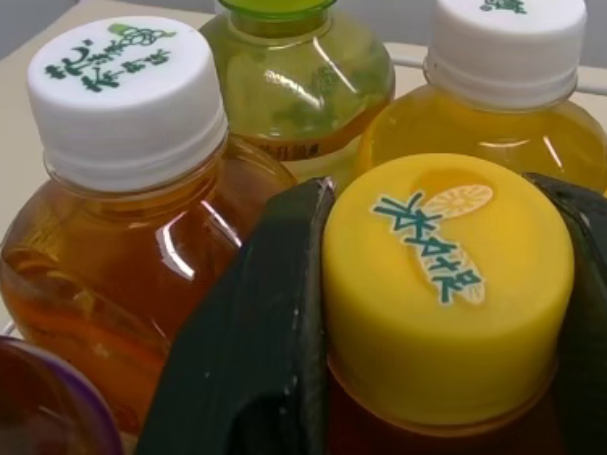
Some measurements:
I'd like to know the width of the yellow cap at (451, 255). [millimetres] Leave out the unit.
29
